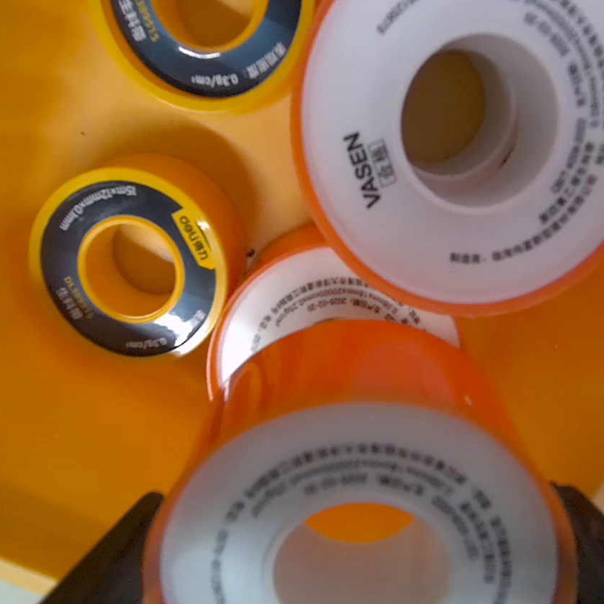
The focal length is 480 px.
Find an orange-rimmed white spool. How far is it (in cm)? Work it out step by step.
Location: (362, 414)
Opposite edges: (164, 504), (560, 504)
Apparent size = 560 - 164 = 396 px
Real size ≈ 6.5 cm
Distance from the camera = focal length × real size / apparent size = 480 × 6.5 / 396 = 7.9 cm
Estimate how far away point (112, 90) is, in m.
0.14
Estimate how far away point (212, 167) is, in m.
0.14
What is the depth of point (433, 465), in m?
0.08
